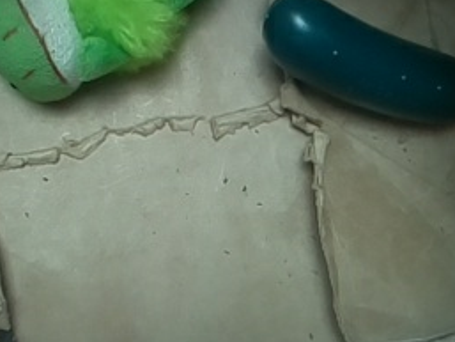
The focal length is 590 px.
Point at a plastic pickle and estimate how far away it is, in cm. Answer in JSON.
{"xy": [369, 57], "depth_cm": 16.4}
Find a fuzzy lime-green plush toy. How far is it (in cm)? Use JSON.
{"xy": [92, 2], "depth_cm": 15.5}
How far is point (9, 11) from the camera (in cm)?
15.4
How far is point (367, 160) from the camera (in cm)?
18.9
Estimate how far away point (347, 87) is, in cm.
16.9
